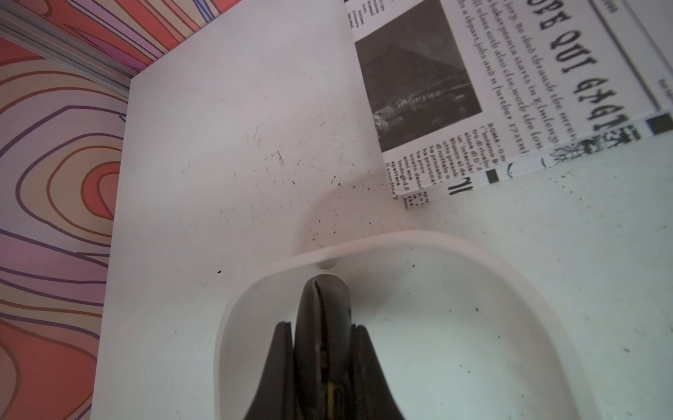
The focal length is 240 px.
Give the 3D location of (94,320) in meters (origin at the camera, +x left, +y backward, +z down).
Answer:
(0.357, -0.345, 0.157)

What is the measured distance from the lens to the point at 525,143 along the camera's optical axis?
0.11 meters

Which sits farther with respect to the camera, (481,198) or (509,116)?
(481,198)

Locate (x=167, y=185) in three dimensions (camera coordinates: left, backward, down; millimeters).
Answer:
(217, -300, -25)

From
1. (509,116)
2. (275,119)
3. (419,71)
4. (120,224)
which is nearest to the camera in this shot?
(509,116)

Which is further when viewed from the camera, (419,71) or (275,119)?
(275,119)

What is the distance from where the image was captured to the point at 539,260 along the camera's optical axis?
129mm

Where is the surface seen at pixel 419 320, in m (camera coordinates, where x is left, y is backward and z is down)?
(-0.051, -0.147, 0.067)

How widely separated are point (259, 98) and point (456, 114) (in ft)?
0.66

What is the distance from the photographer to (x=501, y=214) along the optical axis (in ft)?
0.46

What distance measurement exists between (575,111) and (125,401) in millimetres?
461

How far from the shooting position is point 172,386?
0.24 metres

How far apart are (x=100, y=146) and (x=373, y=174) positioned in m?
0.46

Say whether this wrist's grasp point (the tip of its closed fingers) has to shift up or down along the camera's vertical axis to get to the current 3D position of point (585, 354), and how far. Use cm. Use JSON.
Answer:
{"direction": "down", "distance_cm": 1.8}

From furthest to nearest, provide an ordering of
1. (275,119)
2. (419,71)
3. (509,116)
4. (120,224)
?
(120,224), (275,119), (419,71), (509,116)

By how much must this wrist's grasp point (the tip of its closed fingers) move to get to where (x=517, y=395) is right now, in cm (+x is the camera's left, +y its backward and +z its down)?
(-9.3, -2.6, 4.1)

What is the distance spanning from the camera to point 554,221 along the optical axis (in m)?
0.13

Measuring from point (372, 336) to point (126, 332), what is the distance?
1.052 feet

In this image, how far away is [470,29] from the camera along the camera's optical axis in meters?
0.13

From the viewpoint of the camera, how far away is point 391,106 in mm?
141

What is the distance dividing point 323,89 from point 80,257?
41.9cm

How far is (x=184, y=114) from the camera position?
31.0cm

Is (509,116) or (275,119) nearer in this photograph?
(509,116)

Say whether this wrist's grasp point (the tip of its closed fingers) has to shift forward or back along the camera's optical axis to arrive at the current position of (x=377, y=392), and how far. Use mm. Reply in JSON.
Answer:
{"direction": "back", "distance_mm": 35}

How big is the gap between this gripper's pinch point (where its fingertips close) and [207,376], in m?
0.20

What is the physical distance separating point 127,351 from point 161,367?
2.80 inches

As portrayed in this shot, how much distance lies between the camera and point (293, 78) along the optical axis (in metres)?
0.23
